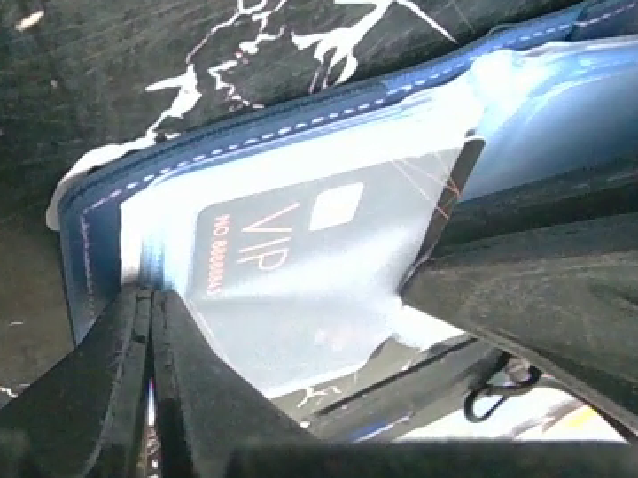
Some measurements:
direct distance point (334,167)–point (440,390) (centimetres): 30.4
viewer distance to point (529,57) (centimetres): 14.5
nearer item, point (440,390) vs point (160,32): point (160,32)
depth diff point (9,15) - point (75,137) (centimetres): -2.3
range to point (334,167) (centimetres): 13.4
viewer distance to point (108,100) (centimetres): 10.1
